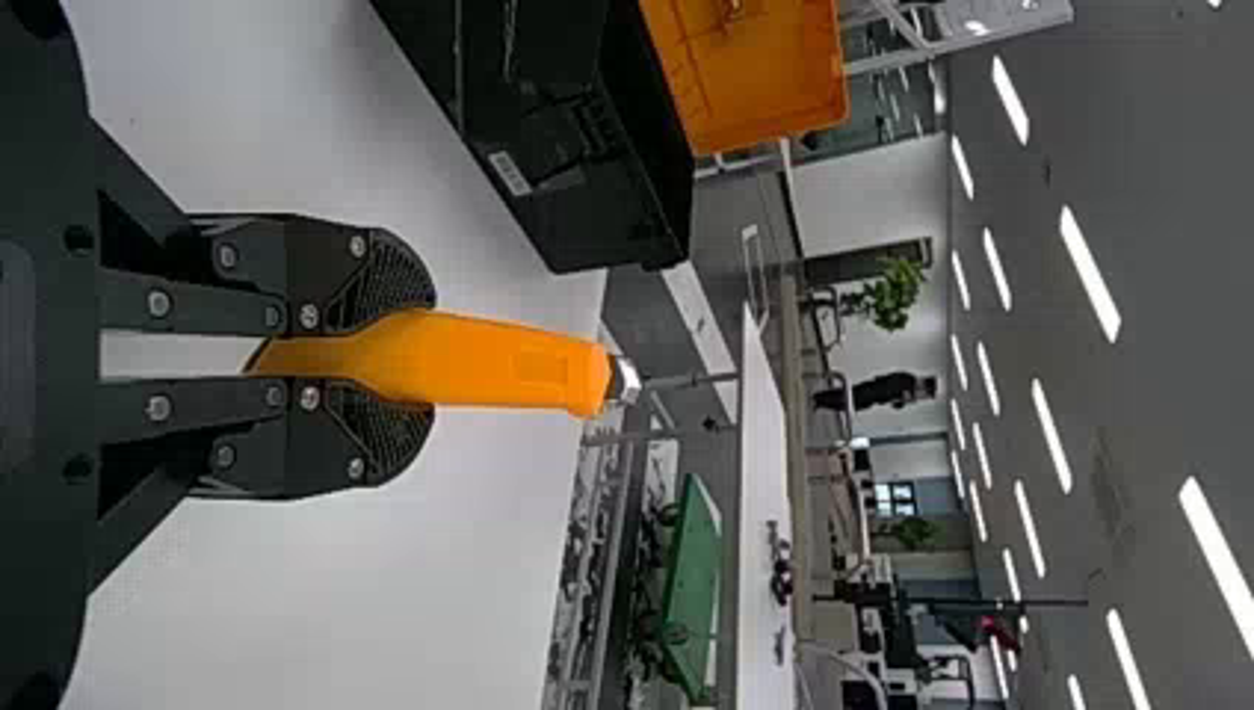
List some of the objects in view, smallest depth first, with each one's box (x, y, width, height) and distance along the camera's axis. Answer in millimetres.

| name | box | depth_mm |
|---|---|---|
| white table | [68, 0, 535, 710] | 452 |
| orange plastic bin | [639, 0, 210, 154] | 701 |
| white table | [736, 308, 60, 402] | 1347 |
| green potted plant | [875, 515, 65, 38] | 10817 |

